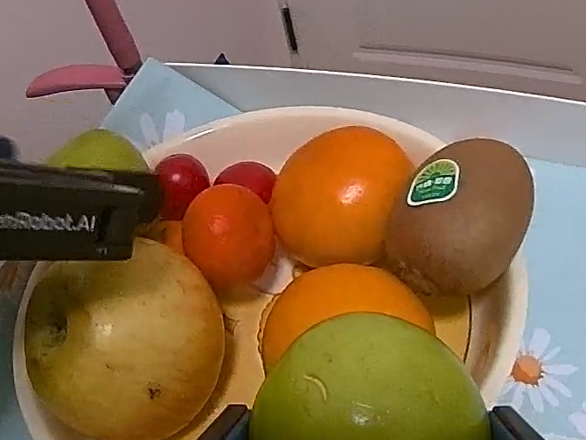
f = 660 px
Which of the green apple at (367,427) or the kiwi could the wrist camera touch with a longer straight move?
the kiwi
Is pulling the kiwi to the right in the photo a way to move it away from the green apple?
yes
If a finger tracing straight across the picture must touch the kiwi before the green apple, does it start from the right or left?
right
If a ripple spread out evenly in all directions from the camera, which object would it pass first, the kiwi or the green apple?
the green apple
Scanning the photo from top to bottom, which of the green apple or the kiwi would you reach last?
the green apple
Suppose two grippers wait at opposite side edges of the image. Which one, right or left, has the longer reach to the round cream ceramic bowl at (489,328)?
left
